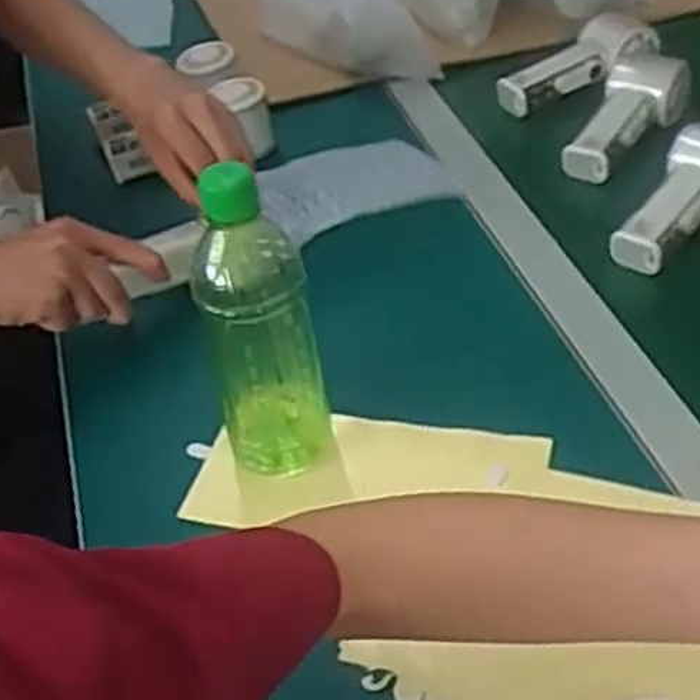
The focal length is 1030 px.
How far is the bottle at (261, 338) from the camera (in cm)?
61.0
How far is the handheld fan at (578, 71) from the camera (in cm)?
97.8
